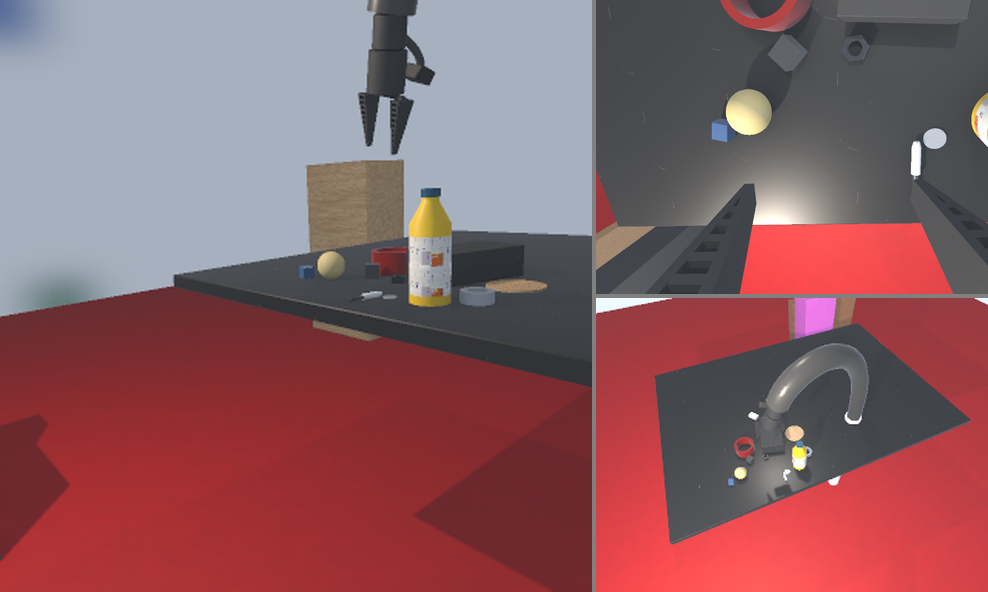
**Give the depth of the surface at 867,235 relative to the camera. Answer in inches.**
52.6

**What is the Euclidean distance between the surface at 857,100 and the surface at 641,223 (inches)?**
17.6

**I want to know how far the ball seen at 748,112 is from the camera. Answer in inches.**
13.4

